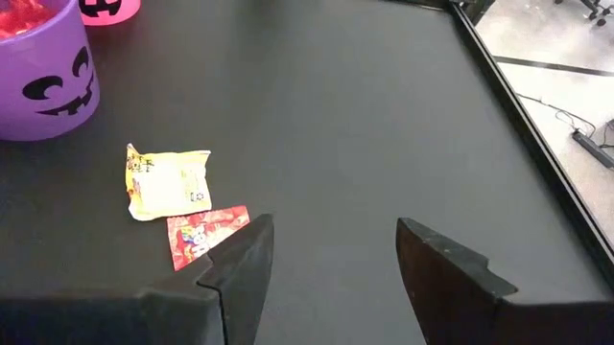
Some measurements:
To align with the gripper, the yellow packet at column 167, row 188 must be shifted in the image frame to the right.
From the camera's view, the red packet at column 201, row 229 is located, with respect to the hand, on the left.
